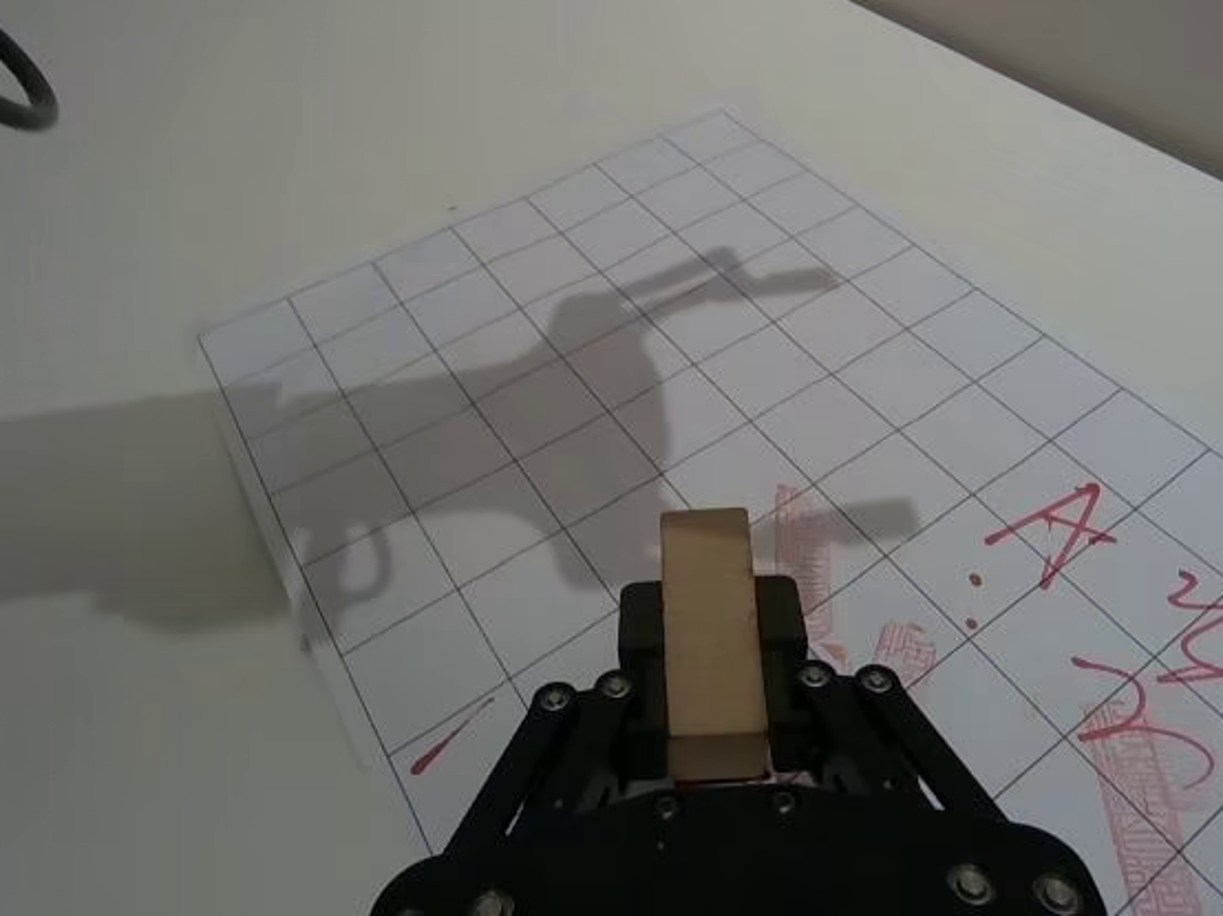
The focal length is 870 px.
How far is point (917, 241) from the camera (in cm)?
26.5
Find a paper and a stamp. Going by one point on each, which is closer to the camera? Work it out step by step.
Paper: at (645, 252), depth ≈ 27.3 cm
Stamp: at (707, 641), depth ≈ 15.3 cm
Comparison: 15.3 < 27.3
Closer to the camera: stamp
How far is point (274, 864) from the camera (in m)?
0.178
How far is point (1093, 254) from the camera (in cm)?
25.6
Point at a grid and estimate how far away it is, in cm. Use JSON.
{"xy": [623, 332], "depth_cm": 25.4}
